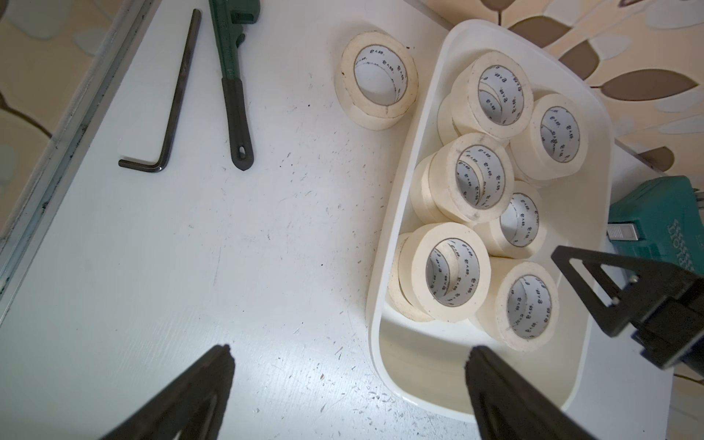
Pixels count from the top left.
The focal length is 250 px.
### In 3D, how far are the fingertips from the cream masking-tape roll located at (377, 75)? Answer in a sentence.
The cream masking-tape roll located at (377, 75) lies roughly 38.2 cm from the fingertips.

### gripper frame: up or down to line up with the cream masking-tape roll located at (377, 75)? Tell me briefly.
Shift up.

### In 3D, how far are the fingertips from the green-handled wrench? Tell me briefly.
The green-handled wrench lies roughly 37.4 cm from the fingertips.

